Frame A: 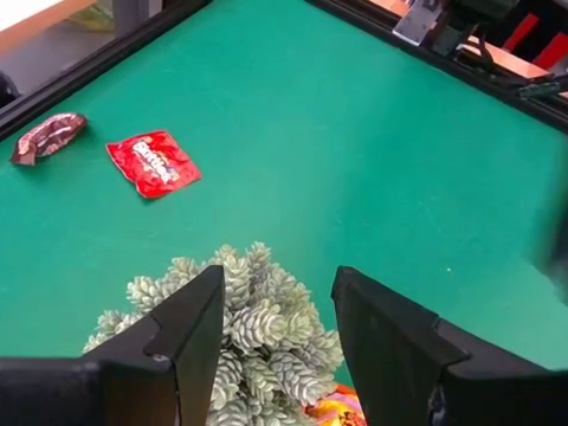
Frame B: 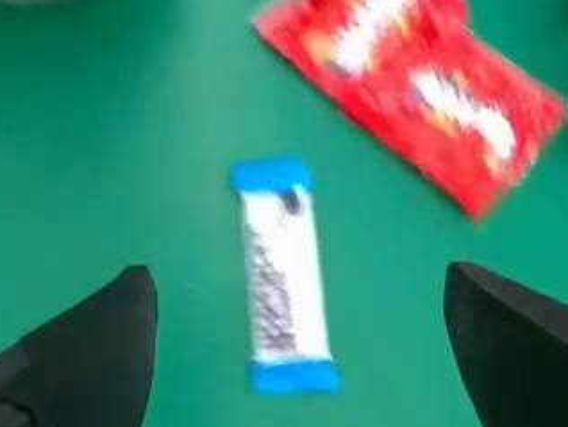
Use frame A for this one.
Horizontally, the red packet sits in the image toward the left.
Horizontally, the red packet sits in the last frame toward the right.
